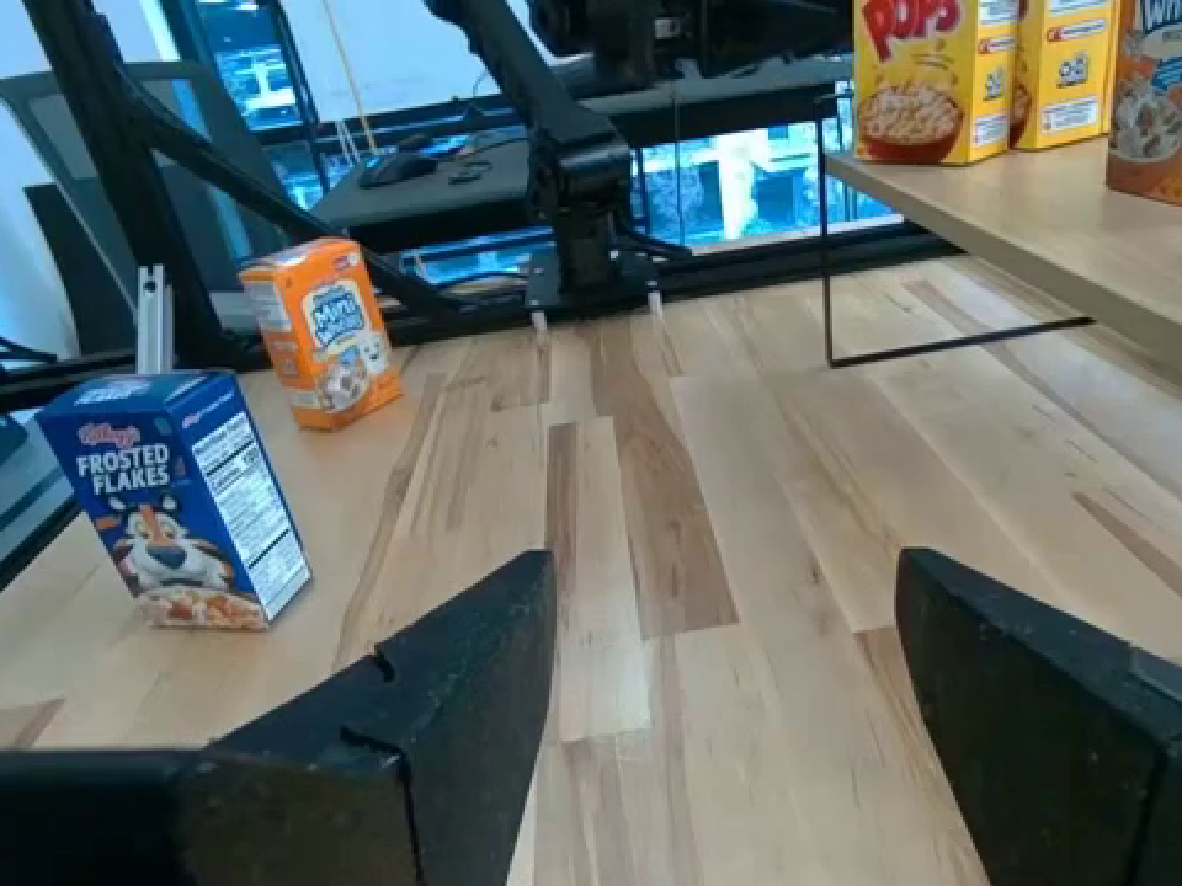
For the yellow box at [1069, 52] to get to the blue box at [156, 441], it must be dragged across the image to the left.
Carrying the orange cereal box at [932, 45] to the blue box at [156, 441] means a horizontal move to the left in the frame.
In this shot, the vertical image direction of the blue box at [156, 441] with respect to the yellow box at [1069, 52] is down.
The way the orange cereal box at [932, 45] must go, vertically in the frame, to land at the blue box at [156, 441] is down.
